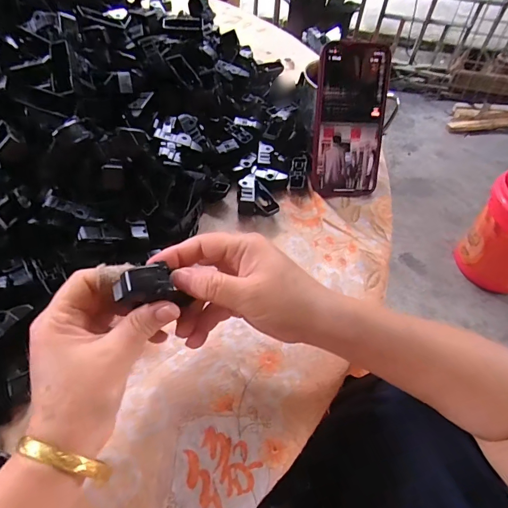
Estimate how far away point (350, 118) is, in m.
0.400
